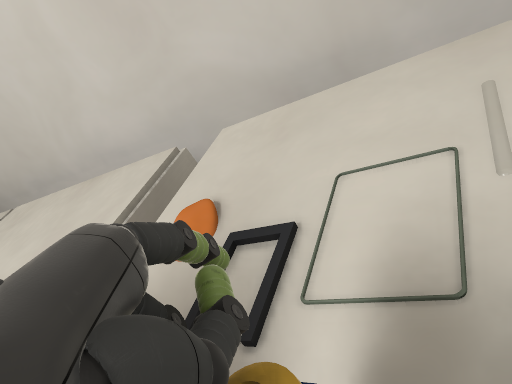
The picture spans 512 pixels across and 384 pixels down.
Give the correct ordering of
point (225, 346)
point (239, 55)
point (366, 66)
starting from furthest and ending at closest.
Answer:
point (239, 55) > point (366, 66) > point (225, 346)

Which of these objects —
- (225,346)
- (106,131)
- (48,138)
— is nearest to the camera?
(225,346)

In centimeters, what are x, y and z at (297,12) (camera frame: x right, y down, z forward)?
(8.4, -36.3, 77.6)

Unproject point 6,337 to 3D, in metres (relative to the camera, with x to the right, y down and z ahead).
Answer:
(-0.048, 0.028, 0.073)

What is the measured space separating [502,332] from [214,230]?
0.34 meters

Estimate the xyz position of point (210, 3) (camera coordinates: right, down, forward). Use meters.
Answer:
(-0.097, -0.404, 0.822)

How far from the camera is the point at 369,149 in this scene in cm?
46.1

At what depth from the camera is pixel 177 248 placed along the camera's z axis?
6.64 inches

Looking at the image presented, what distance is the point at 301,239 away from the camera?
1.301 feet

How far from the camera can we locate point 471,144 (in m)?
0.37

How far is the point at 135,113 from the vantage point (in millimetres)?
1107

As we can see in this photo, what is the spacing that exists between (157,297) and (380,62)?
24.93 inches

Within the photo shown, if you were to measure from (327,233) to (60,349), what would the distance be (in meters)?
0.32

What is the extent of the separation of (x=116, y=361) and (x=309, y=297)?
26.1 centimetres

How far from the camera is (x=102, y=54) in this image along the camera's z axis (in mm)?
1007

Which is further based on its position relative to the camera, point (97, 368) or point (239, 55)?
point (239, 55)

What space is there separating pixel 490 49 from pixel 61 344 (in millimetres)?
578

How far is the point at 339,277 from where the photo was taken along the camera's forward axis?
1.083 feet

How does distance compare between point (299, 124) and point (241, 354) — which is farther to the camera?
point (299, 124)

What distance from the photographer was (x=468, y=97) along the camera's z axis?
437 mm

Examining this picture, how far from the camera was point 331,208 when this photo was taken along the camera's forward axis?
0.41 meters

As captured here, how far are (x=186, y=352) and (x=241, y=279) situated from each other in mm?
296

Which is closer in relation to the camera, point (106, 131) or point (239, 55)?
point (239, 55)
